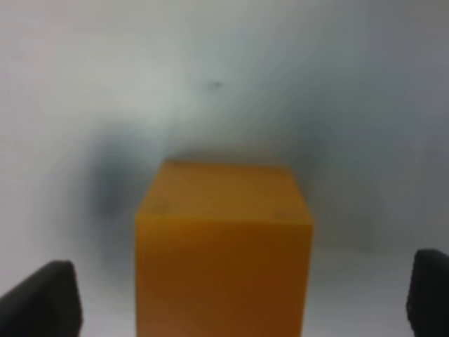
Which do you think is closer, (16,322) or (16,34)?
(16,322)

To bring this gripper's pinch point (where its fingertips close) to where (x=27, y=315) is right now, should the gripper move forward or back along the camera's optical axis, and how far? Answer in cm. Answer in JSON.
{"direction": "back", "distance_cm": 2.8}

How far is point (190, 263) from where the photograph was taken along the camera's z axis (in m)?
0.098

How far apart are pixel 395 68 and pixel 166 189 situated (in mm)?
73

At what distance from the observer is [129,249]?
0.140 meters

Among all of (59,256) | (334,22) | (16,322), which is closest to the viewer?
(16,322)

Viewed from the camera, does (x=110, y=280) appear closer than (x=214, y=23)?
No

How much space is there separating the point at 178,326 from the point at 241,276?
0.065 feet

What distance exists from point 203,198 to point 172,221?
1.3cm

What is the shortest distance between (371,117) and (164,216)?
0.069m

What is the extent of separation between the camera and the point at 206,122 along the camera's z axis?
0.417 ft

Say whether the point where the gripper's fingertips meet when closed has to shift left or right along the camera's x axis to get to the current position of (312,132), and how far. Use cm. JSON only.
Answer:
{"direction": "right", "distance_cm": 2.2}

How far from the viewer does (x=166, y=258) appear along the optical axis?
9.8cm

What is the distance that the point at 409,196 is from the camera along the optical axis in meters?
0.132

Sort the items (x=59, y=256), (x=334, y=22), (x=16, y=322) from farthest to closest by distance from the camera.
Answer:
(x=59, y=256)
(x=334, y=22)
(x=16, y=322)

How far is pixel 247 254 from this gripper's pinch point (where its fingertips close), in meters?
0.025

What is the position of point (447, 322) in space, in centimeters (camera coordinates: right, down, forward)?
(5.3, 3.6, 10.1)

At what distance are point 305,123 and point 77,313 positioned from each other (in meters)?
0.085

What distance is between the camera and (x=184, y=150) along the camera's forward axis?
0.427 ft

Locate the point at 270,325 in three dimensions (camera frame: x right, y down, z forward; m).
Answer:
(0.011, 0.037, 0.103)

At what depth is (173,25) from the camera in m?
0.118

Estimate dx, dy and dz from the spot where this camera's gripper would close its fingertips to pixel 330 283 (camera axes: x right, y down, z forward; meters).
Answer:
(0.031, 0.007, 0.022)

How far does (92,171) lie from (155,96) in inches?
1.22

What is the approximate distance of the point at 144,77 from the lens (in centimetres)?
12.4

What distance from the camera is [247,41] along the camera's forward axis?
12.0 cm

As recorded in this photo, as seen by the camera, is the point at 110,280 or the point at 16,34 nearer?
the point at 16,34

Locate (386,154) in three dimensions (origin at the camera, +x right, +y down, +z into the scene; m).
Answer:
(0.049, -0.005, 0.128)
